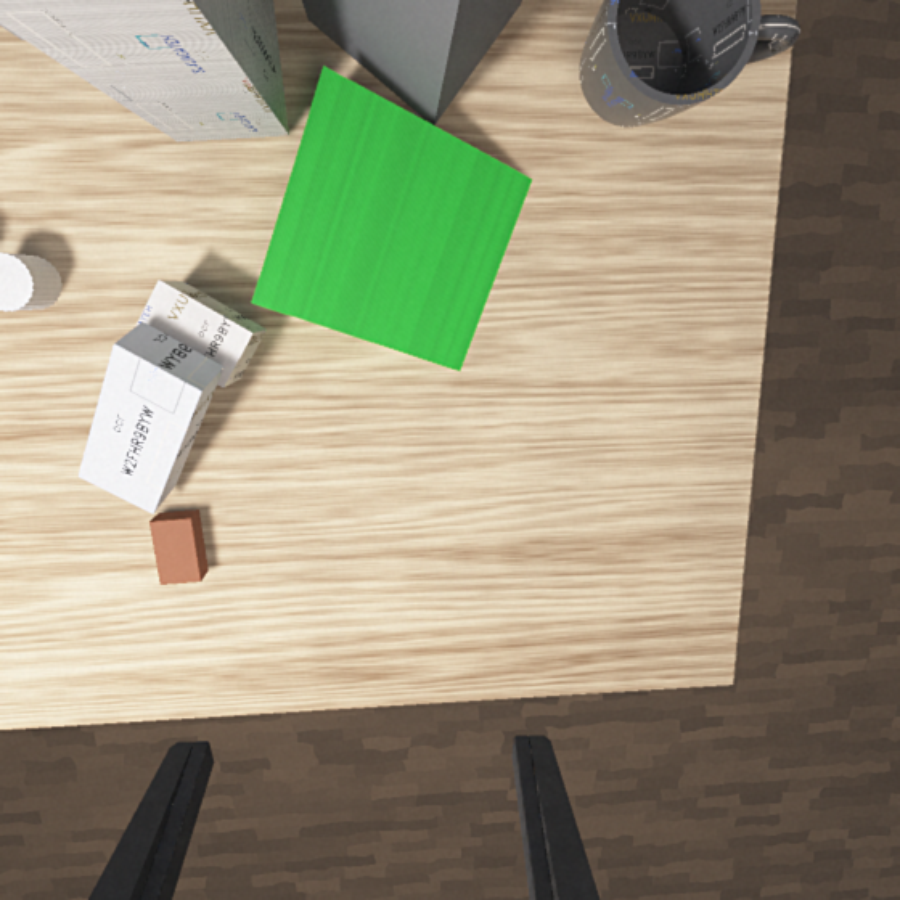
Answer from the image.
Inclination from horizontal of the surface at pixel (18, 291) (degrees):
0 deg
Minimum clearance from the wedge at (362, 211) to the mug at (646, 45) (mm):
48 mm
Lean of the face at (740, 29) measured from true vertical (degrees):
2 deg
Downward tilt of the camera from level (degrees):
76 deg
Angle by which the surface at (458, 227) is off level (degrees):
22 deg
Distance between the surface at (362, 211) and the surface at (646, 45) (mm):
180 mm
